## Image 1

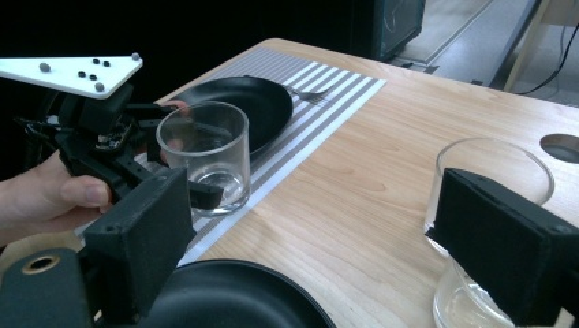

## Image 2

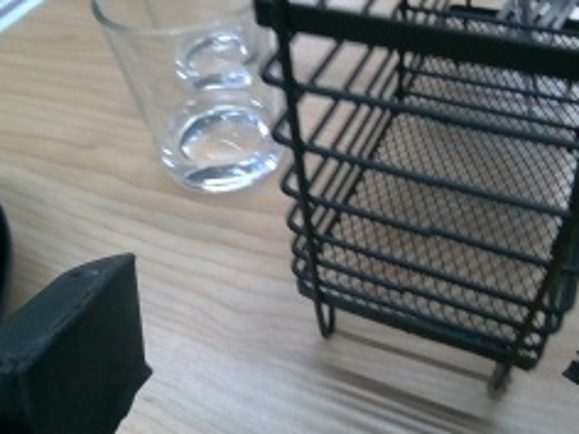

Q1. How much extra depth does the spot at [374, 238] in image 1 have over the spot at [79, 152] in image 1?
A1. My estimate is 0.063 m.

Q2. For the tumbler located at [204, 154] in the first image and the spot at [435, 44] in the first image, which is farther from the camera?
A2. My answer is the spot at [435, 44] in the first image.

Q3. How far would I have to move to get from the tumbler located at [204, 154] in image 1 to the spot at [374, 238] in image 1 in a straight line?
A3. Roughly 0.175 m.

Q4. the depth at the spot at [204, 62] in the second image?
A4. About 0.206 m.

